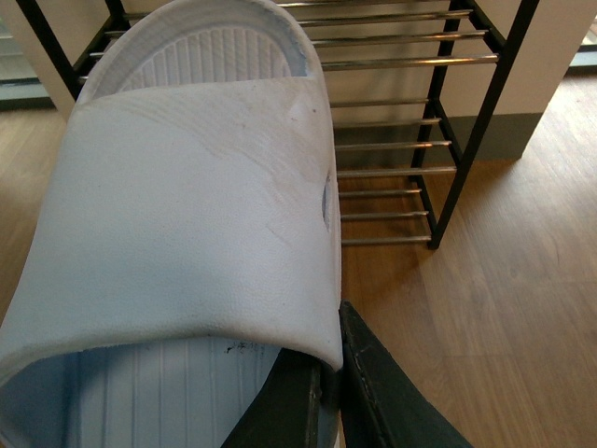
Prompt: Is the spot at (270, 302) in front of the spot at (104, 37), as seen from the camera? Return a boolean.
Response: True

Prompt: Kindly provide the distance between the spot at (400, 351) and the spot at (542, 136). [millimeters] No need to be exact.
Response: The Euclidean distance from the spot at (400, 351) to the spot at (542, 136) measures 632 mm.

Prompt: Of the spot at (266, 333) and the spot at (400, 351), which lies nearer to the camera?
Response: Between the spot at (266, 333) and the spot at (400, 351), the one more in the foreground is the spot at (266, 333).

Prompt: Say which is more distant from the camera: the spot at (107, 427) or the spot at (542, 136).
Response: Of the spot at (107, 427) and the spot at (542, 136), the more remote from the camera is the spot at (542, 136).

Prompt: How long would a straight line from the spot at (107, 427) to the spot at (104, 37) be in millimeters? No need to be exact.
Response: Measured point to point, the spot at (107, 427) and the spot at (104, 37) are 512 mm apart.

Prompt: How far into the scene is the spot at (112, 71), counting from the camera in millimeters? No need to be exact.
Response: The scene depth at the spot at (112, 71) is 112 mm.

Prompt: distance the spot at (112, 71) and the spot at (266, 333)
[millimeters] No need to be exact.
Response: The Euclidean distance from the spot at (112, 71) to the spot at (266, 333) measures 95 mm.

